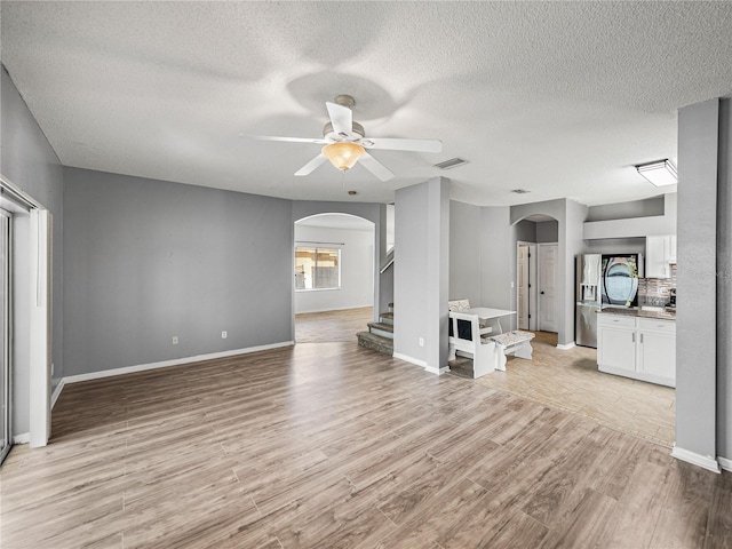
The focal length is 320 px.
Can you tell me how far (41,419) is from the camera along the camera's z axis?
2660 mm

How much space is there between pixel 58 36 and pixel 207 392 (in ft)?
11.1

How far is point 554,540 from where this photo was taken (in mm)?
1745

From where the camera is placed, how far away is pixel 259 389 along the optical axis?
154 inches

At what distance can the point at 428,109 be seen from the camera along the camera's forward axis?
249 centimetres

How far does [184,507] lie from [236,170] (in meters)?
3.59

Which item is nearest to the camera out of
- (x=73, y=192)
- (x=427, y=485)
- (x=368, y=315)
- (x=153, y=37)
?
(x=153, y=37)

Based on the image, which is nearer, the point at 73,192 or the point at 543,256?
the point at 73,192

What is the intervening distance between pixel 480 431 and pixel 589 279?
4400 mm

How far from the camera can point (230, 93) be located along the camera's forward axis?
7.51ft

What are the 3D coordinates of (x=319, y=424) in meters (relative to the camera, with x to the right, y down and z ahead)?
(-0.43, 1.41, 3.03)

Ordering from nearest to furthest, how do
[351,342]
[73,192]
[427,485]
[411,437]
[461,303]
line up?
[427,485] < [411,437] < [73,192] < [461,303] < [351,342]

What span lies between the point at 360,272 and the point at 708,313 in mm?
9389

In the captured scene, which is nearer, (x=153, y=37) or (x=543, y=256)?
(x=153, y=37)

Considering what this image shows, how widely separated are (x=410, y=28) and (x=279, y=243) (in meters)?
4.67

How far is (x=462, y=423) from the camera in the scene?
306 centimetres

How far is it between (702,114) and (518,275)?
507cm

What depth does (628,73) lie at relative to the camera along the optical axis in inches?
80.1

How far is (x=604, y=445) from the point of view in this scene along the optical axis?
8.81 ft

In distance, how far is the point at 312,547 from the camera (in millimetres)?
1697

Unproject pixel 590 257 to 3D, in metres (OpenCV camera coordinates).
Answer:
(4.04, -0.30, 5.80)

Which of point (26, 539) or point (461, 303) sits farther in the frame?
point (461, 303)

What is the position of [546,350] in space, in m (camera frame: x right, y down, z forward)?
(3.19, 1.35, 5.73)
